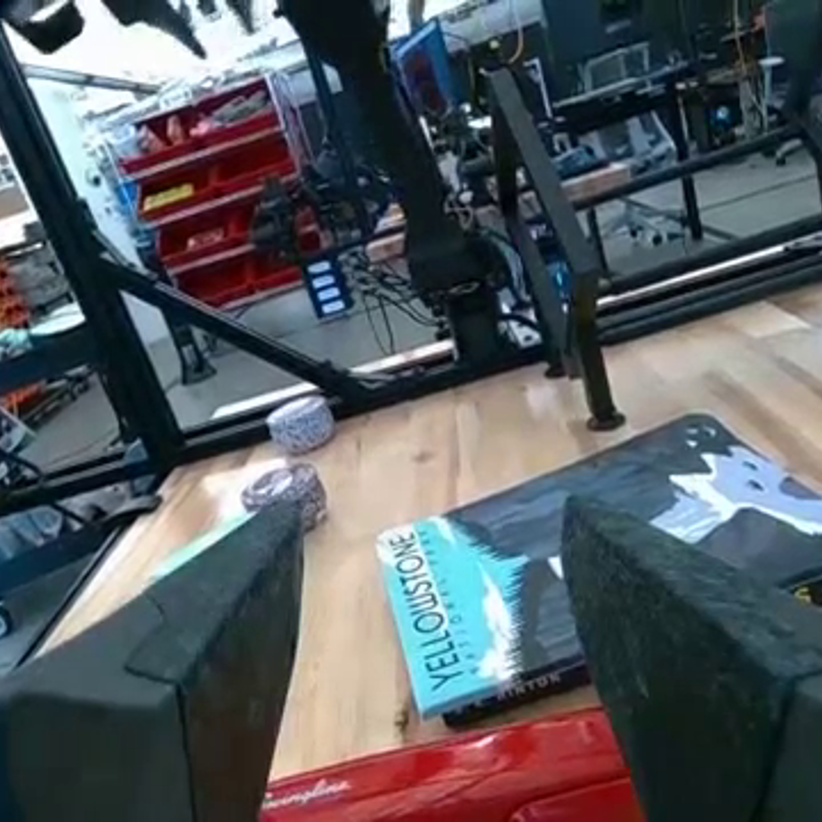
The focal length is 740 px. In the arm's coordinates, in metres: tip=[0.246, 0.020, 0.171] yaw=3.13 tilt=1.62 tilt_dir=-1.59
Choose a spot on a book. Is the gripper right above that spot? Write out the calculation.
Book: pixel (469, 560)
Spot straight below the gripper: below the picture
Offset right in the picture ≈ -0.011 m
Offset up in the picture ≈ 0.260 m
Picture right, in the arm's axes = (cos(yaw), sin(yaw)) = (cos(3.13), sin(3.13)) = (-1.000, 0.012)
Picture up, in the arm's axes = (-sin(yaw), cos(yaw)) = (-0.012, -1.000)
Move = offset right × picture right + offset up × picture up = -0.011 × (-1.000, 0.012) + 0.260 × (-0.012, -1.000) = (0.008, -0.260) m
Target = tip + move = (0.246, 0.020) + (0.008, -0.260) = (0.254, -0.240) m
Length of the move = √(0.008² + (-0.260)²) = 0.260 m
Lined up (within 0.02 m)? 0.260 ≥ 0.02, so no
